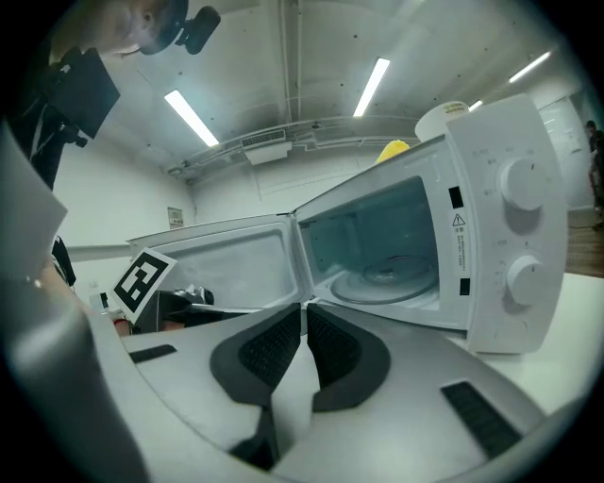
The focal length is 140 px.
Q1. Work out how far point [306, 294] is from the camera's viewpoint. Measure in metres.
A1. about 0.35 m

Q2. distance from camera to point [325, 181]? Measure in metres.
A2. about 3.58 m

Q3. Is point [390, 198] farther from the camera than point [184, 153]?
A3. nope

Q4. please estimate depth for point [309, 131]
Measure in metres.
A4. about 3.01 m

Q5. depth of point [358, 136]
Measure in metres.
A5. about 3.19 m

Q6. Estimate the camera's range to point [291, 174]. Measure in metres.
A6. about 3.53 m

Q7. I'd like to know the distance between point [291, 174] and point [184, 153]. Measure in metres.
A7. about 2.61 m

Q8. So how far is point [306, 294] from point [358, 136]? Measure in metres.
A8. about 4.28 m

